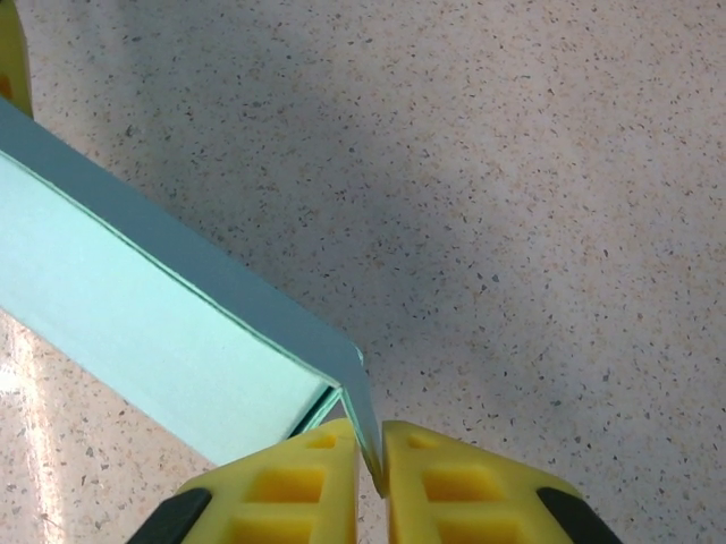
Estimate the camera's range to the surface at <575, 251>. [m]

0.255 meters

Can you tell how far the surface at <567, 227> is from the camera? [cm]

25.8 centimeters

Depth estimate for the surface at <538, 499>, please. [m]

0.060 meters

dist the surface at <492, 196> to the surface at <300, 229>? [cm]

11.3 centimeters

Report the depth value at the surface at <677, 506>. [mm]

222 millimeters

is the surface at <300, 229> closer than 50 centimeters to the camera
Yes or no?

Yes

